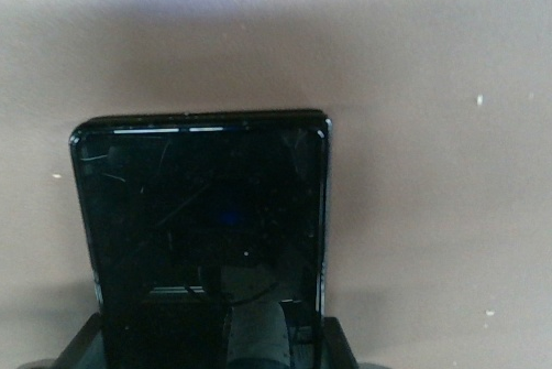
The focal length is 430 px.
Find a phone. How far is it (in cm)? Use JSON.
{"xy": [203, 206], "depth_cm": 12.0}
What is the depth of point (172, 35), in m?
0.115
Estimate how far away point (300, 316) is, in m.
0.132
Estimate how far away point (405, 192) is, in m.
0.135
